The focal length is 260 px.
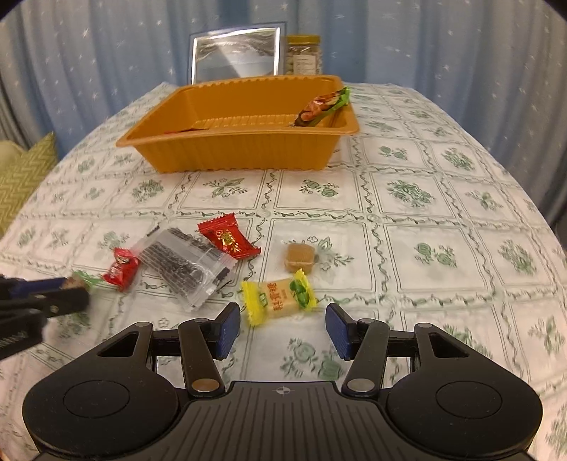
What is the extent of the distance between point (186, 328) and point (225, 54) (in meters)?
0.558

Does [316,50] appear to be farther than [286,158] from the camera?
Yes

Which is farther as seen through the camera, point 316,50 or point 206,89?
point 316,50

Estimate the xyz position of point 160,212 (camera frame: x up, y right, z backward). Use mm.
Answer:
(34, -127, -254)

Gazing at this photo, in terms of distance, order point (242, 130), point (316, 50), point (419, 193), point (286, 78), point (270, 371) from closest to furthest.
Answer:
point (270, 371) < point (242, 130) < point (419, 193) < point (286, 78) < point (316, 50)

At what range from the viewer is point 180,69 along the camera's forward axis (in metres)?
0.643

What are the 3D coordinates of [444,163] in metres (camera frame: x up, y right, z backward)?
(0.109, 0.215, -0.293)

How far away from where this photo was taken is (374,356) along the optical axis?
0.226ft

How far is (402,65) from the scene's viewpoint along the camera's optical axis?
0.564 m

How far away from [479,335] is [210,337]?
0.177 metres

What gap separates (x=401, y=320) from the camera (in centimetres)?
16.0

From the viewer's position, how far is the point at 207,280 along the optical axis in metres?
0.172

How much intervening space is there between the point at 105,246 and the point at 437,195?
13.87 inches

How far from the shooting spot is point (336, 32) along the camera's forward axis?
0.568m

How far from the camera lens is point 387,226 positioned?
0.222m

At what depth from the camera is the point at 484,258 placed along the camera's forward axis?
186mm

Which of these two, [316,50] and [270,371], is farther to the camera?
[316,50]

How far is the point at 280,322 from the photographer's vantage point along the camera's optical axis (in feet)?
0.550

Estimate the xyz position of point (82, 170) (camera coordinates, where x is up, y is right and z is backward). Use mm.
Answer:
(130, -348, -351)

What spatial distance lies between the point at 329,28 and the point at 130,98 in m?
0.691

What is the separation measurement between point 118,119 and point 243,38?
363 millimetres

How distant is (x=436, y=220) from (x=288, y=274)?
0.503 ft

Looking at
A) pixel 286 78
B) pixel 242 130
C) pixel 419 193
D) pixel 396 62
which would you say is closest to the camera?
pixel 242 130
